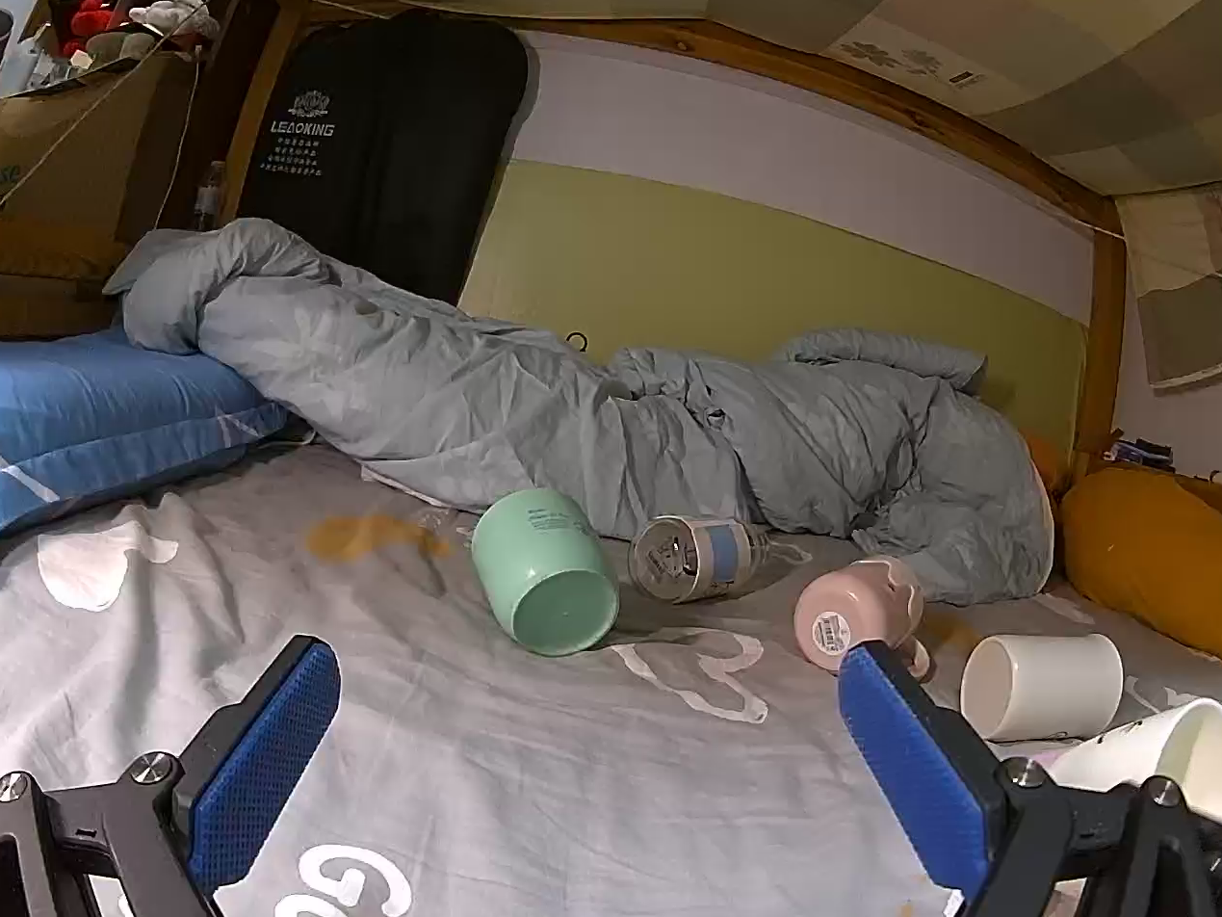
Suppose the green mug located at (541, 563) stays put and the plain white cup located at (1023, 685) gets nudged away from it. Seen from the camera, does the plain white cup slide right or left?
right
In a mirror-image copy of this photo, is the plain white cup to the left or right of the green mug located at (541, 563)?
left
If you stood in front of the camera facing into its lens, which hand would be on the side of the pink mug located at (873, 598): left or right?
left
